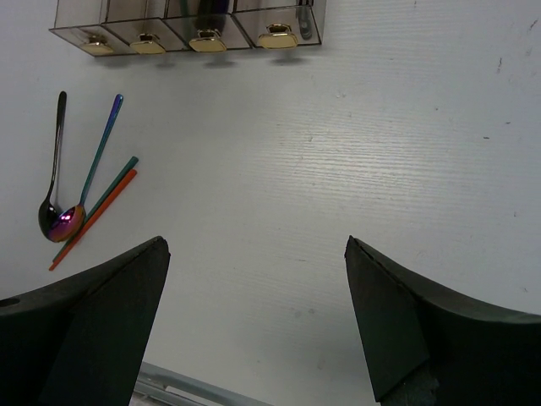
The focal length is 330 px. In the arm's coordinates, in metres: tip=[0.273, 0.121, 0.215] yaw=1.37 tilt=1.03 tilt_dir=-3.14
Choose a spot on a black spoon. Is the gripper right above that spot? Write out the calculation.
Black spoon: pixel (47, 213)
Where the gripper would land: (325, 245)
Offset right in the image ≈ -0.373 m
Offset up in the image ≈ 0.037 m
Image right, in the arm's axes = (cos(yaw), sin(yaw)) = (cos(1.37), sin(1.37)) = (0.199, 0.980)
Image up, in the arm's axes = (-sin(yaw), cos(yaw)) = (-0.980, 0.199)
Move = offset right * image right + offset up * image up = -0.373 * (0.199, 0.980) + 0.037 * (-0.980, 0.199) = (-0.110, -0.358) m
New position = tip + move = (0.273, 0.121) + (-0.110, -0.358) = (0.163, -0.237) m
Length of the move = sqrt((-0.110)^2 + (-0.358)^2) = 0.375 m
Lined up (within 0.02 m)? 0.375 >= 0.02, so no
